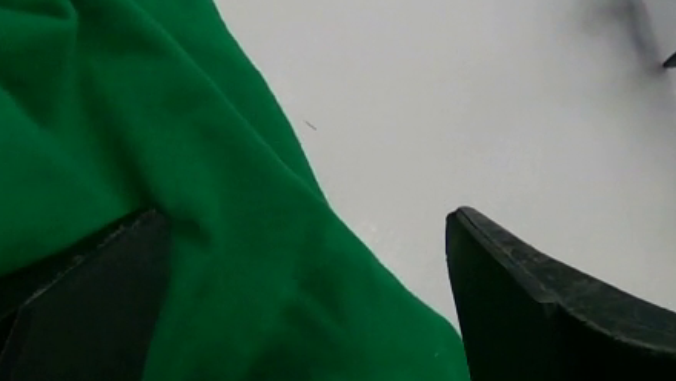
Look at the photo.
fingertip-to-green t-shirt at x=40, y=76 lateral offset (centimeters): left by 4.9
